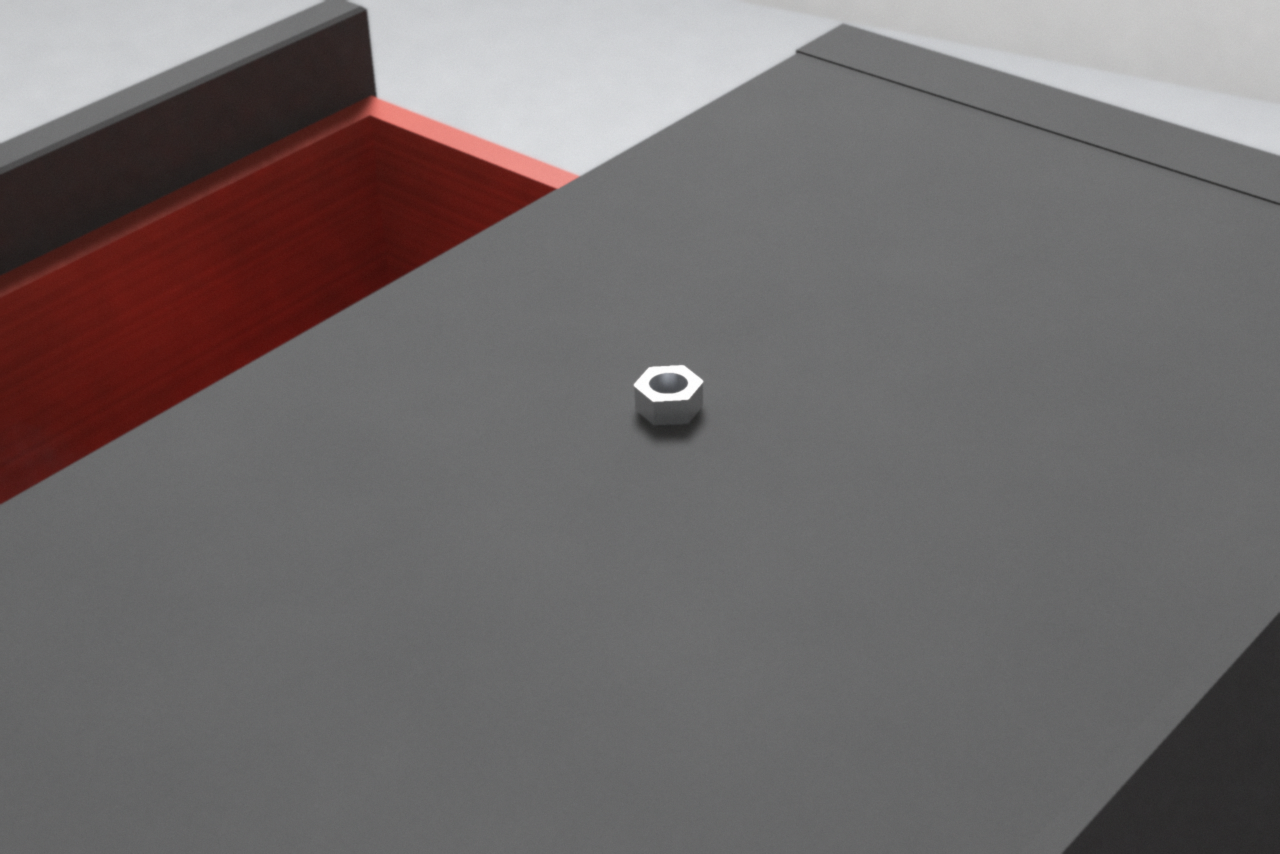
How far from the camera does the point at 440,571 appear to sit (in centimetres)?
30.4

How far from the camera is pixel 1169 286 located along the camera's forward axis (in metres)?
0.364

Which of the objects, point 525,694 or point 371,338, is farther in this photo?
point 371,338

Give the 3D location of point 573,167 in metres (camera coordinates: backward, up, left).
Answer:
(-3.151, 0.396, 0.102)

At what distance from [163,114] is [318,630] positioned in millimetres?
227

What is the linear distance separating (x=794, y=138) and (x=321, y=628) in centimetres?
16.6

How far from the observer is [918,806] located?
0.262m

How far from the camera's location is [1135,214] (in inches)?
15.15

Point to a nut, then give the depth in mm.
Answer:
[668,395], 331 mm

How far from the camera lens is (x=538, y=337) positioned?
1.167 feet

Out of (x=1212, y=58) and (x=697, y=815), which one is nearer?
(x=697, y=815)

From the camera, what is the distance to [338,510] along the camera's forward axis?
12.48 inches

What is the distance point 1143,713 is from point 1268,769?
0.177 ft

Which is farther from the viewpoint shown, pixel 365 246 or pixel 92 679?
pixel 365 246

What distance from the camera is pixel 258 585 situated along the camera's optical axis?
0.993 ft

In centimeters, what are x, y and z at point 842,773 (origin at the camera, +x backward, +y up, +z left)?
(-26.7, -4.5, -2.6)

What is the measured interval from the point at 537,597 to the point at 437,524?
0.024 metres

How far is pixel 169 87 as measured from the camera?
1.598 feet
